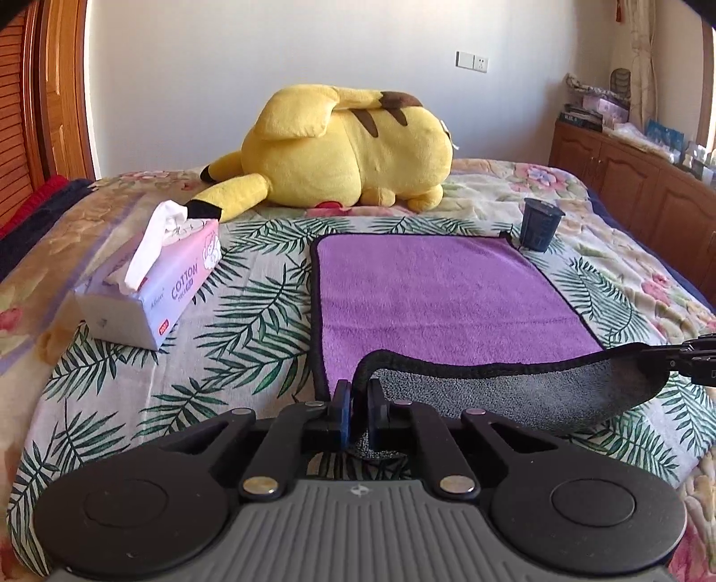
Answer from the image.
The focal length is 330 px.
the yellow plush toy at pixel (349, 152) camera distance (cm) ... 51.5
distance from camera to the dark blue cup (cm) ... 42.4
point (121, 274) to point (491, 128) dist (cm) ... 176.3
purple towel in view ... yes
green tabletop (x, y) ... not in this picture
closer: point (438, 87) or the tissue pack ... tissue pack
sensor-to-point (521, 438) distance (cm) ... 7.7
